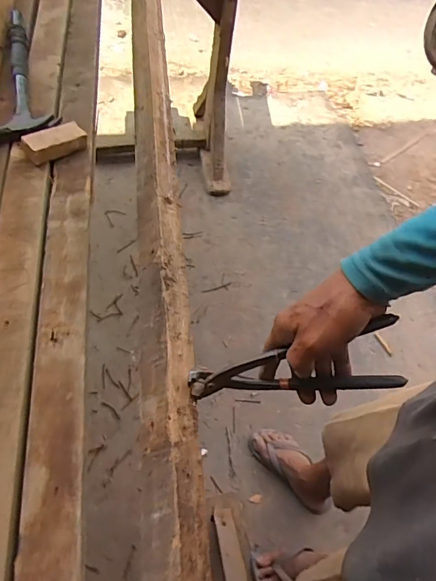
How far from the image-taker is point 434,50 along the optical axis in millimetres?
2306

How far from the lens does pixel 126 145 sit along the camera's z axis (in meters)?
1.786

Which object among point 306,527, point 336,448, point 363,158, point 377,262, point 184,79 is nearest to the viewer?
point 377,262

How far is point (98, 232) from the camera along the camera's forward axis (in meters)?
1.560

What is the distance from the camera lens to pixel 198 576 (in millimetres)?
395

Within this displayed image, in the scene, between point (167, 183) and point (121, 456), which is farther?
point (121, 456)

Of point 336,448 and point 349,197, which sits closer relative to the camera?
point 336,448

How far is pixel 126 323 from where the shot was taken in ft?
4.746

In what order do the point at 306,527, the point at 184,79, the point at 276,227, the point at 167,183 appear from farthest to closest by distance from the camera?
the point at 184,79 → the point at 276,227 → the point at 306,527 → the point at 167,183

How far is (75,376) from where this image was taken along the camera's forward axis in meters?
0.510

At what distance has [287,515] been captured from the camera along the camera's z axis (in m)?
1.129

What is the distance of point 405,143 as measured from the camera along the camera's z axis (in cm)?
206.0

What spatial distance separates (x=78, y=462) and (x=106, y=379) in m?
0.864

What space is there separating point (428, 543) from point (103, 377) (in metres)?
1.084

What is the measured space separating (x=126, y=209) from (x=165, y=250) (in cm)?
118.2

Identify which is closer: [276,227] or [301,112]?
[276,227]

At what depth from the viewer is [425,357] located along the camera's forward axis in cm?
138.3

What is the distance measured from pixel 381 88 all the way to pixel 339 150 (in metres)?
0.621

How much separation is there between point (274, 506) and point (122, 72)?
6.721 feet

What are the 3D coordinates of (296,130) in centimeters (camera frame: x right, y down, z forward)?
(36.0, -73.3, 203.9)

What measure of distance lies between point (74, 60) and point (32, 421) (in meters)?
0.673

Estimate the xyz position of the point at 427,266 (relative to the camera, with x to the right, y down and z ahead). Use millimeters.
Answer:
(172, -20, 366)

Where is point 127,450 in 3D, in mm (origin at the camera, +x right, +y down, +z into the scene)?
(-245, 437, 1217)
